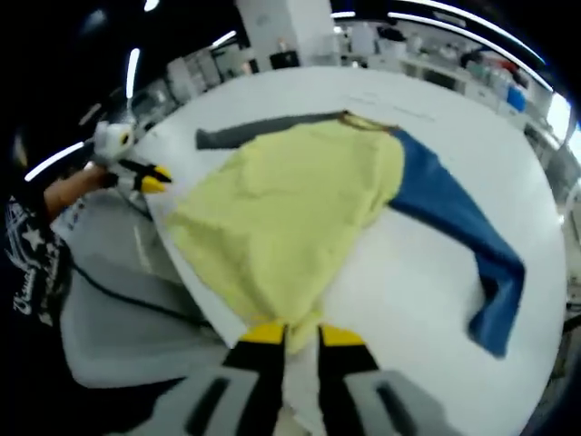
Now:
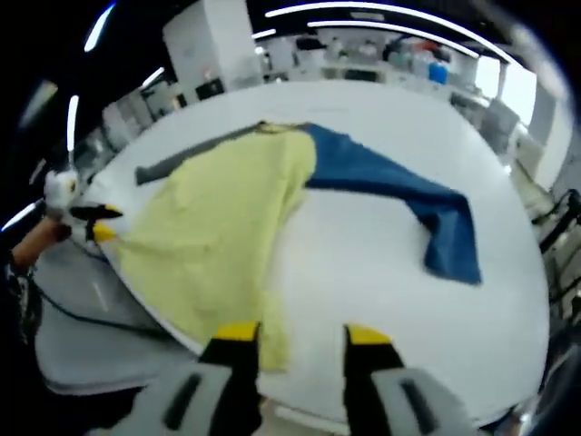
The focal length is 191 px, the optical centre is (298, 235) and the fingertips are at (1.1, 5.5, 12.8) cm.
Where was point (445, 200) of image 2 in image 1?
[508, 265]
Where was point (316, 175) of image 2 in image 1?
[399, 195]
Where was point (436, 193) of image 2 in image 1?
[505, 255]
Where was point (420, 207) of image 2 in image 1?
[485, 265]
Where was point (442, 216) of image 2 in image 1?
[500, 283]
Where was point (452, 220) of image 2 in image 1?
[506, 289]
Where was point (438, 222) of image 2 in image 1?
[496, 290]
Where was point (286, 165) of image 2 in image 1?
[372, 176]
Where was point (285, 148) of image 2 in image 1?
[372, 154]
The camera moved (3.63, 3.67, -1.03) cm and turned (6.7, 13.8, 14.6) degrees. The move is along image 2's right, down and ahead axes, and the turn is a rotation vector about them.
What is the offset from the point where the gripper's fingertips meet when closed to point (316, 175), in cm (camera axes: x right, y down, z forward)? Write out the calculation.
In image 1: (399, 195)
Lens distortion: too large to triangulate
Estimated depth ≈ 25.3 cm
Right of the camera ≈ 2.5 cm
Down from the camera ≈ -8.3 cm
From the fingertips = (right, down, depth) - fingertips = (2.5, -8.3, 25.3) - (1.1, 5.5, 12.8) = (1.4, -13.8, 12.5) cm
If I closed now, would that point be between the fingertips? no
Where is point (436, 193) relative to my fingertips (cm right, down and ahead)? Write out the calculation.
In image 1: (505, 255)
Lens distortion: too large to triangulate
Estimated depth ≈ 19.8 cm
Right of the camera ≈ 18.1 cm
Down from the camera ≈ -5.5 cm
From the fingertips = (right, down, depth) - fingertips = (18.1, -5.5, 19.8) - (1.1, 5.5, 12.8) = (17.0, -11.0, 7.0) cm
If I closed now, would that point be between the fingertips? no
